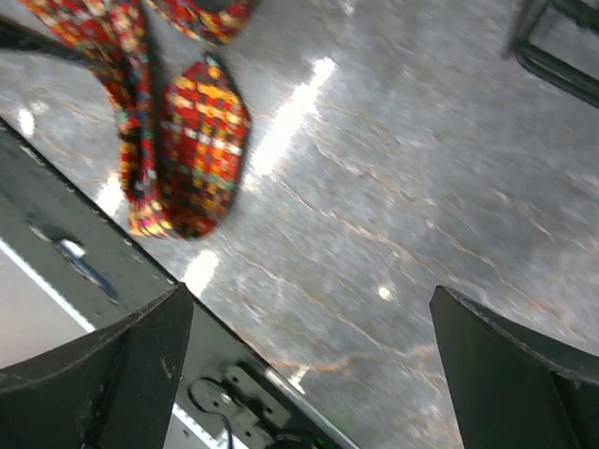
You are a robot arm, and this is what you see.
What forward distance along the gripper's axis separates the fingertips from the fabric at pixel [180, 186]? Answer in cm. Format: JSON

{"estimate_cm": 17.1}

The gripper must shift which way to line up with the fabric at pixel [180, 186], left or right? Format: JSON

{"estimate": "left"}

